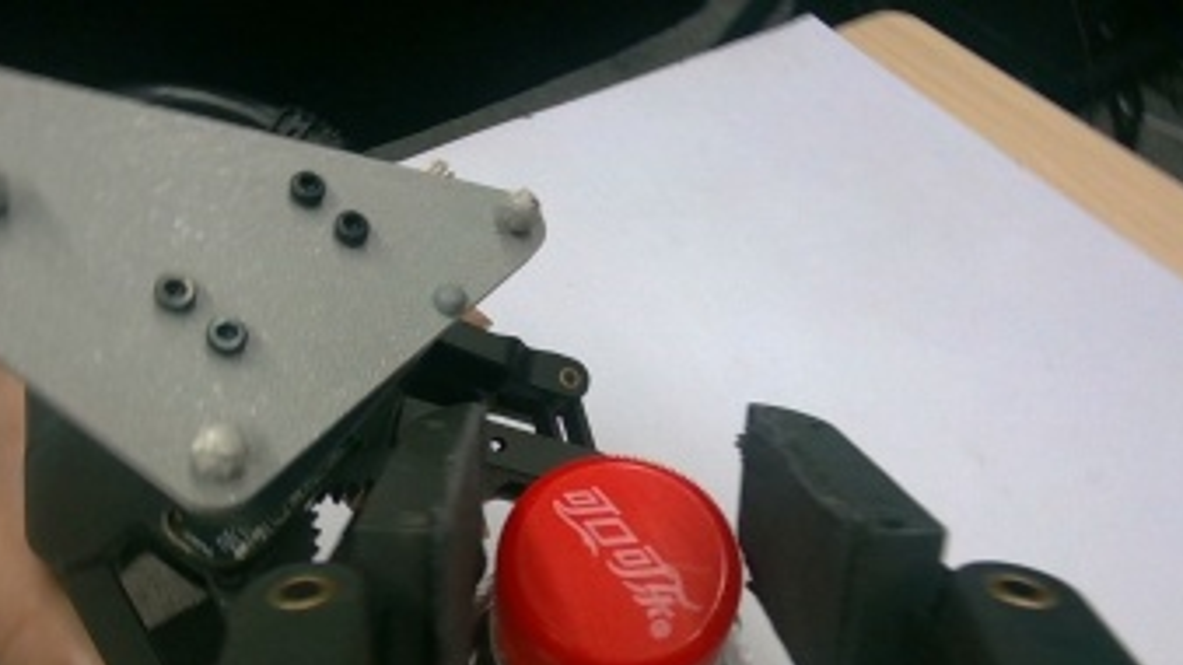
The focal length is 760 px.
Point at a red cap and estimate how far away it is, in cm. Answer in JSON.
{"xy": [614, 586], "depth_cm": 8.5}
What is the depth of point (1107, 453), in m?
0.351
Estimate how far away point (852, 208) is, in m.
0.447
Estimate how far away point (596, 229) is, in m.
0.445
